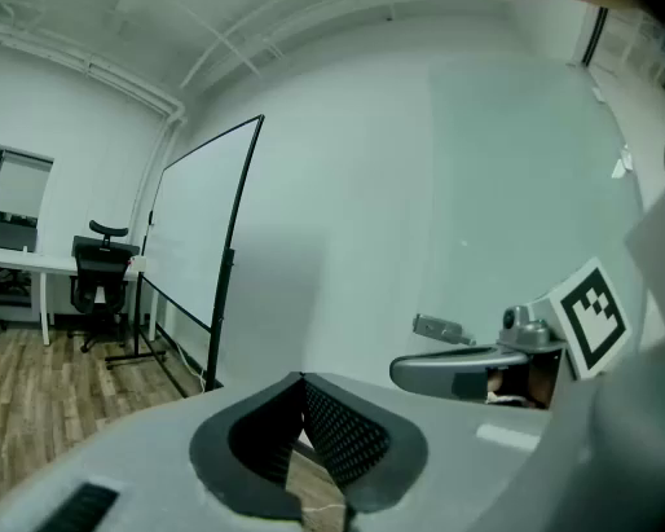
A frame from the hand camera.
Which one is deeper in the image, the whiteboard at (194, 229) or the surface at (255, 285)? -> It's the surface at (255, 285).
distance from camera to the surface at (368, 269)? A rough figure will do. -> 96 cm.
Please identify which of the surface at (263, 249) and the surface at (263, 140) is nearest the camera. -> I'd say the surface at (263, 249).
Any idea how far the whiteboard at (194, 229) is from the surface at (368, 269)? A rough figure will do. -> About 84 cm apart.
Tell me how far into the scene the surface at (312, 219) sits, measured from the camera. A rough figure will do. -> Around 113 cm.
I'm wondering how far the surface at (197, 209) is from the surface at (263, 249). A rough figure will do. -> I'd say 53 cm.
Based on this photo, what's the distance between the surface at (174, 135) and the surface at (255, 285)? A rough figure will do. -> Around 266 cm, point to point.
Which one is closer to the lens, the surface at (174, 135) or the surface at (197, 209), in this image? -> The surface at (197, 209) sits closer.
